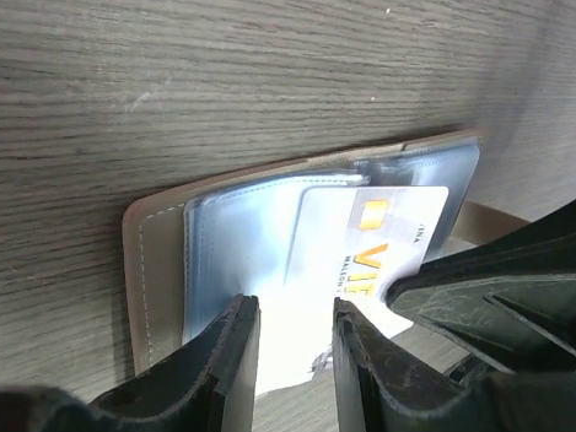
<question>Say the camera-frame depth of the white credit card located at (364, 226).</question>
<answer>16.2 cm</answer>
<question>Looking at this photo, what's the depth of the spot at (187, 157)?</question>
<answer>11.7 cm</answer>
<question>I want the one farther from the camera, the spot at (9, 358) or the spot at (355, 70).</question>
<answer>the spot at (355, 70)</answer>
